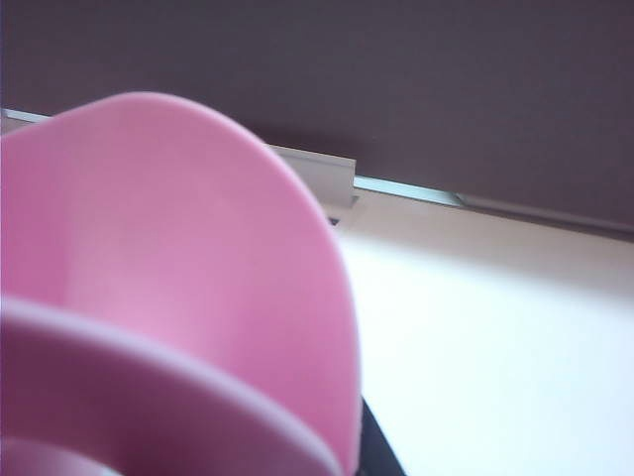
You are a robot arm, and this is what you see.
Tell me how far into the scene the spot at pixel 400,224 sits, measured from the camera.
about 46.5 centimeters
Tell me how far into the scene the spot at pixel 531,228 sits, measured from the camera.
about 45.4 centimeters
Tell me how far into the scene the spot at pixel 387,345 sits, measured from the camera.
about 31.7 centimeters
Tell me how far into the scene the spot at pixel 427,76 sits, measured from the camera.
about 43.3 centimeters
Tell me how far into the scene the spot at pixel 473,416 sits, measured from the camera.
about 26.7 centimeters
